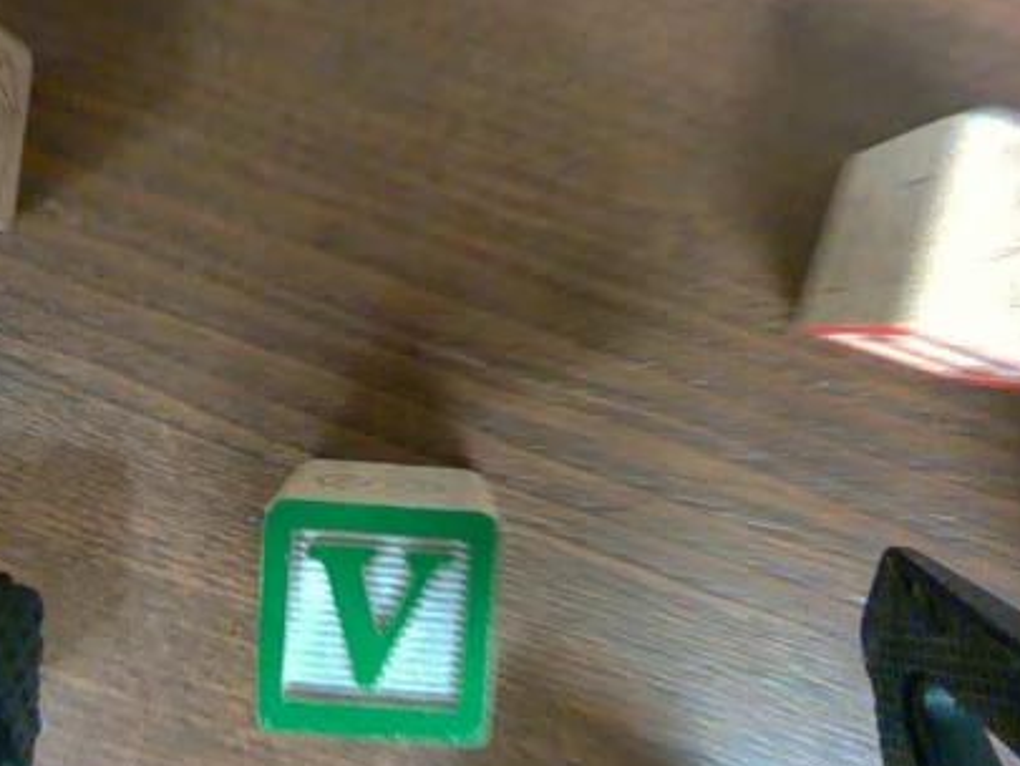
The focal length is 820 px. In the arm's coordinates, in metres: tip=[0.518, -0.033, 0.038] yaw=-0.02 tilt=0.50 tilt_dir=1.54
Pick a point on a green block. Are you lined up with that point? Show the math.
Green block: at (379, 593)
Where the gripper would land: (419, 596)
Error right in the picture ~ -0.005 m
Error up in the picture ~ 0.000 m
Picture right, in the arm's axes = (cos(yaw), sin(yaw)) = (cos(-0.02), sin(-0.02)) = (1.000, -0.020)
Picture up, in the arm's axes = (-sin(yaw), cos(yaw)) = (0.020, 1.000)
Move = error right * picture right + error up * picture up = -0.005 * (1.000, -0.020) + 0.000 * (0.020, 1.000) = (-0.005, 0.000) m
New position = tip + move = (0.518, -0.033) + (-0.005, 0.000) = (0.513, -0.033) m
Length of the move = sqrt((-0.005)**2 + 0.000**2) = 0.005 m
Lined up (within 0.02 m)? 0.005 < 0.02, so yes
